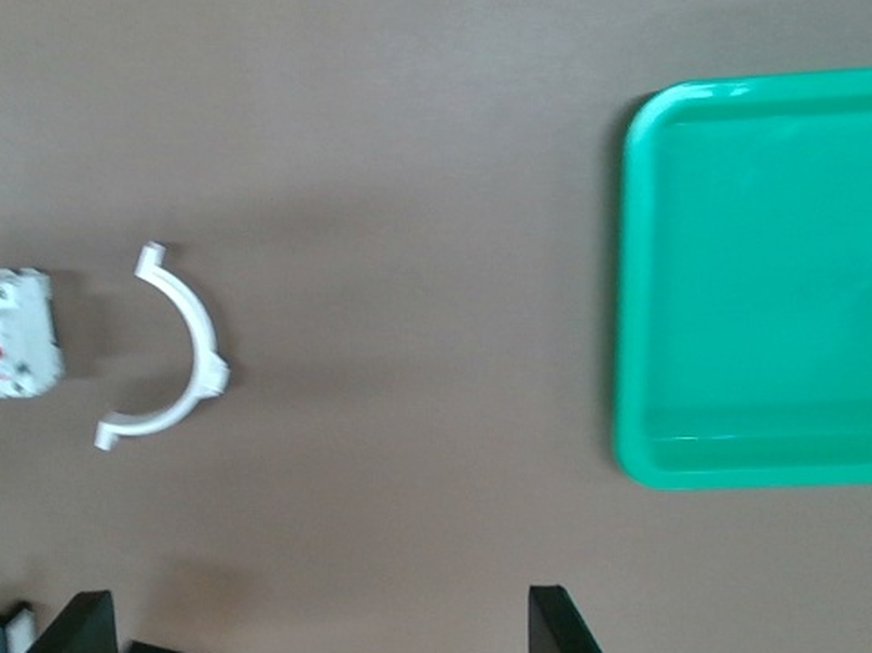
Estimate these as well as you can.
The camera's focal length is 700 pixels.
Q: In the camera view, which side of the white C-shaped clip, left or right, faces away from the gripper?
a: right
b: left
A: b
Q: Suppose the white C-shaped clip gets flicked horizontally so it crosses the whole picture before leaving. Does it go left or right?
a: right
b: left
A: a
